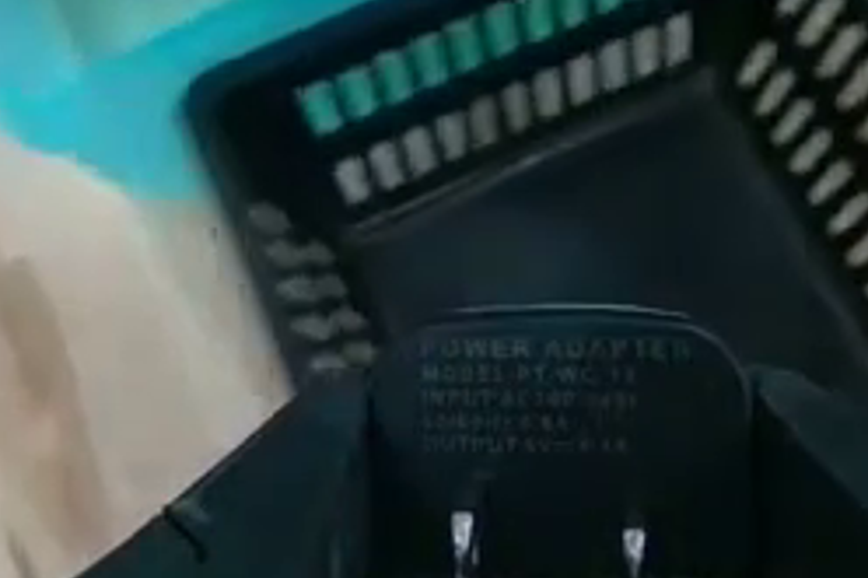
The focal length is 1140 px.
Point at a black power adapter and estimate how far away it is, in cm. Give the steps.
Position in the image: (554, 485)
Edges: (372, 507), (754, 507)
Apparent span = 754 - 372 = 382 px
Actual span: about 3.0 cm
Depth = focal length * actual span / apparent span = 1140 * 3.0 / 382 = 9.0 cm
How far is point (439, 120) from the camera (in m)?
0.212
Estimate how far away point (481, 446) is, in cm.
9.1
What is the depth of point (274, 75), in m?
0.185
